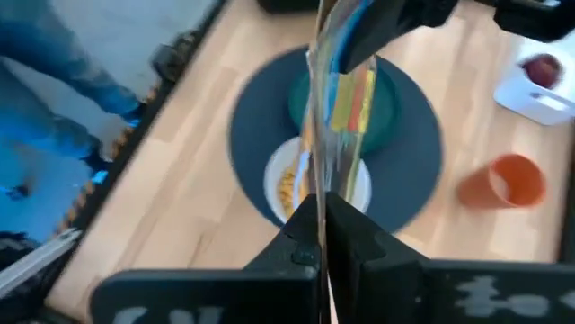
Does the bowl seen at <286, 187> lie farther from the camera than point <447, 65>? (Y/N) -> N.
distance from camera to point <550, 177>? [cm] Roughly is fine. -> 52
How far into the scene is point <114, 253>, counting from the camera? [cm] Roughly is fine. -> 46
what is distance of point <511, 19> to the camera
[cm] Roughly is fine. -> 16
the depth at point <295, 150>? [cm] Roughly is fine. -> 47
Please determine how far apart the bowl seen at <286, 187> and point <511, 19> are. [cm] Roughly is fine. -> 36
